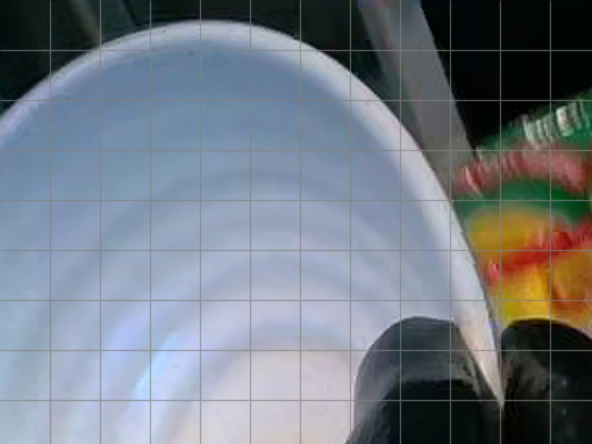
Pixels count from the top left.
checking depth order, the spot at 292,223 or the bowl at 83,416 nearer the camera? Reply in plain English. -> Looks like the spot at 292,223.
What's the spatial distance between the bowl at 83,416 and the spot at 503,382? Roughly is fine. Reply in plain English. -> About 13 cm, straight-line.
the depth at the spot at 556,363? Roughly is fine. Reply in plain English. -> Maybe 8 cm.
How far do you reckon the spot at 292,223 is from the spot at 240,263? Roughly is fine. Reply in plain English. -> It's about 2 cm.
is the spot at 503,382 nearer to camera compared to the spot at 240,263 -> Yes.
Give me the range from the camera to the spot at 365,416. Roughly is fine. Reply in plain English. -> Approximately 8 cm.
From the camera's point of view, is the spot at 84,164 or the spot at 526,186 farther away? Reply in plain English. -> The spot at 526,186, I'd say.
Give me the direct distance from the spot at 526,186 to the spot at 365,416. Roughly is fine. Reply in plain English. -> Roughly 34 cm in a straight line.
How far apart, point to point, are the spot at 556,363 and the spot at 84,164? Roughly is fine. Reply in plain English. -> It's about 12 cm.
